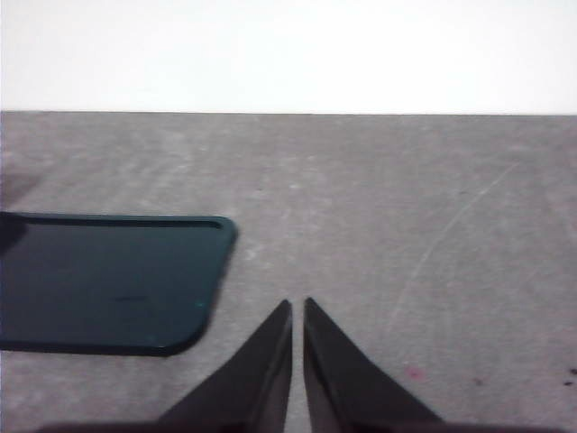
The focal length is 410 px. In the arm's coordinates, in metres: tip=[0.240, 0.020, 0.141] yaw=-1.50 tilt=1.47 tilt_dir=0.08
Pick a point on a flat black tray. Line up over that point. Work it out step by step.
Flat black tray: pixel (108, 280)
Going straight down, the gripper lands: below the image
Gap right in the image ≈ -0.158 m
Gap up in the image ≈ 0.171 m
Image right, in the arm's axes = (cos(yaw), sin(yaw)) = (cos(-1.50), sin(-1.50)) = (0.071, -0.997)
Image up, in the arm's axes = (-sin(yaw), cos(yaw)) = (0.997, 0.071)
Move = gap right * image right + gap up * image up = -0.158 * (0.071, -0.997) + 0.171 * (0.997, 0.071) = (0.159, 0.170) m
Target = tip + move = (0.240, 0.020) + (0.159, 0.170) = (0.399, 0.190) m
Length of the move = sqrt(0.159^2 + 0.170^2) = 0.233 m
Lined up before the move (within 0.02 m)? 0.233 >= 0.02, so no
